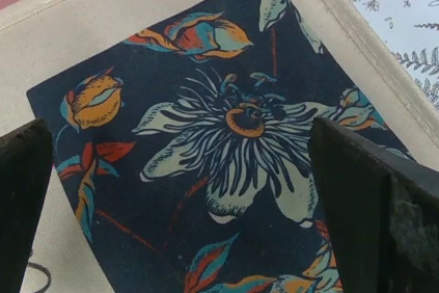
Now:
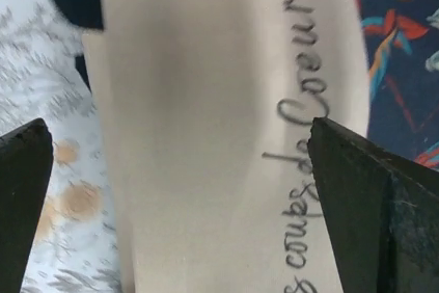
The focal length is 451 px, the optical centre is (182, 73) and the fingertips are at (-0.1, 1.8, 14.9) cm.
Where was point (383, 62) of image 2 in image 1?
[89, 198]
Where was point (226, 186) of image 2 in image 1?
out of view
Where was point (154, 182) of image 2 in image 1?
out of view
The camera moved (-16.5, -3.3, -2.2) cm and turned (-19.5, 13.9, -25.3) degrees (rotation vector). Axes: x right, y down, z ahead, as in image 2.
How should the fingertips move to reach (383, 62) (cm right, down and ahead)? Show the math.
In image 1: (89, 198)
Lens distortion: small
With the camera's turn undone = (89, 198) rotated by (19.5, -13.9, 25.3) degrees = (-43, -31)
Shift in x = -43 - 383 = -426 px
Pixels from centre = -43 - 182 = -225 px
Depth = (focal length * move right - pixels from centre * move ahead) / shift = (451 * (-16.5) - (-225) * (-2.2)) / (-426) = (-7441.5 - 495) / (-426) = -7936.5 / (-426) = 18.6 cm
Right of the camera = (x - centre x) * depth / focal length = (383 - 182) * 18.6 / 451 = 8.3 cm
Down from the camera = (y - centre y) * depth / focal length = (62 - 73) * 18.6 / 451 = -0.5 cm
From the fingertips = (right, down, depth) - fingertips = (8.3, -0.5, 18.6) - (-0.1, 1.8, 14.9) = (8.4, -2.3, 3.7) cm
Would the fingertips close on that exact spot? no
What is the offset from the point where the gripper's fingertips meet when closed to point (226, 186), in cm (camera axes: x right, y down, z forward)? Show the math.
In image 1: out of view, so can't triangulate
Depth ≈ 19.2 cm
Right of the camera = (x - centre x) * depth / focal length = (226 - 182) * 19.2 / 451 = 1.9 cm
Down from the camera = (y - centre y) * depth / focal length = (186 - 73) * 19.2 / 451 = 4.8 cm
From the fingertips = (right, down, depth) - fingertips = (1.9, 4.8, 19.2) - (-0.1, 1.8, 14.9) = (2.0, 3.0, 4.3) cm
Would the fingertips close on that exact spot? no
